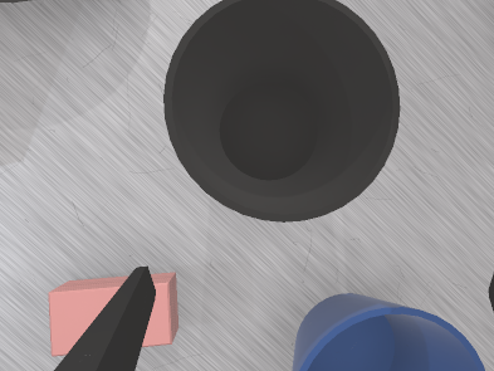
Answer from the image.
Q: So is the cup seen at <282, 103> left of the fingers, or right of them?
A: left
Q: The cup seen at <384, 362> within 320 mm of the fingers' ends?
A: yes
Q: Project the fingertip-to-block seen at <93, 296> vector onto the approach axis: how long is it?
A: about 80 mm
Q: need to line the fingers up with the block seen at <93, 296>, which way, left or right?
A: left
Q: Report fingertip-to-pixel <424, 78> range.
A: about 219 mm
